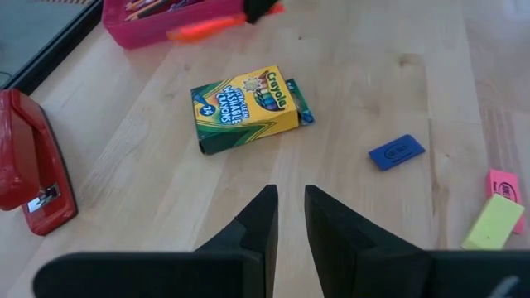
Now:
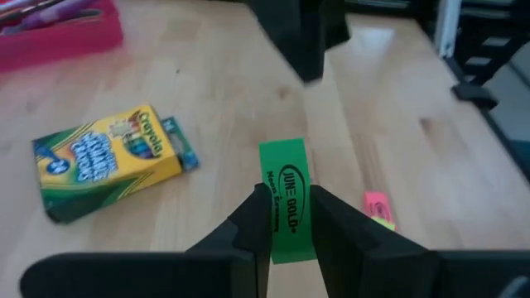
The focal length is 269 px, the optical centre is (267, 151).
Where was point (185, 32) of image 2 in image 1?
[308, 2]
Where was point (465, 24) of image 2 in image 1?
out of view
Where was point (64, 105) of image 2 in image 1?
[208, 66]
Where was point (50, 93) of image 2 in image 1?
[199, 56]
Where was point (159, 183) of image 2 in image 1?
[278, 134]
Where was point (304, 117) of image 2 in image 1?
[425, 86]
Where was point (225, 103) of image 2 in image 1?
[342, 69]
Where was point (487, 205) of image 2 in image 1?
out of view
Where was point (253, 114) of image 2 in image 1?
[369, 81]
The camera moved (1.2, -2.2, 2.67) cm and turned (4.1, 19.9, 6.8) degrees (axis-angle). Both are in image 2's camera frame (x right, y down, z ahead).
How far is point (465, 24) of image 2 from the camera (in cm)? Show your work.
Match in image 1: out of view, so can't triangulate
Estimated depth ≈ 48.9 cm
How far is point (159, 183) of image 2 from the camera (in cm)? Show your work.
Match in image 1: (278, 134)
Lens distortion: small
With the camera's turn undone = (278, 134) rotated by (-4.1, -19.9, -6.8) degrees = (181, 158)
Disparity in y = 158 − 183 = -25 px
Pixels from centre = 158 − 151 = 7 px
Depth = (focal length × move down − pixels from centre × move ahead) ÷ disparity = (269 × (-2.2) − 7 × 2.67) ÷ (-25) = (-591.8 − 18.69) ÷ (-25) = -610.49 ÷ (-25) = 24.4 cm
